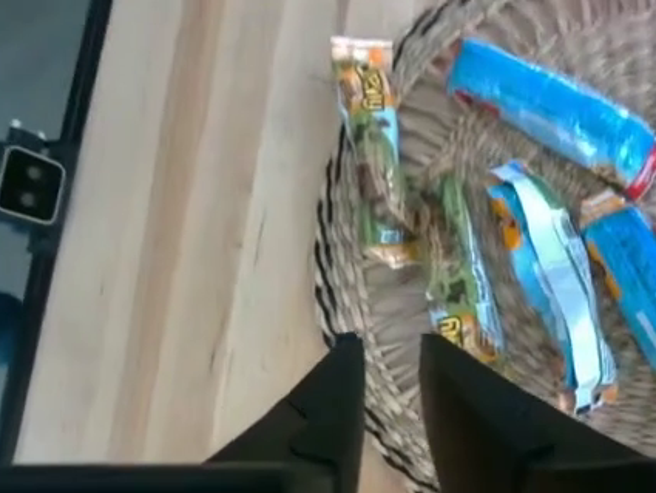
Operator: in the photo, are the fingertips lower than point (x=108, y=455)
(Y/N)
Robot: N
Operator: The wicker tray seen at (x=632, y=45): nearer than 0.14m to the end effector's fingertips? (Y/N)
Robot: N
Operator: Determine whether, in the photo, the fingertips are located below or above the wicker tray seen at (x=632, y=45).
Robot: below
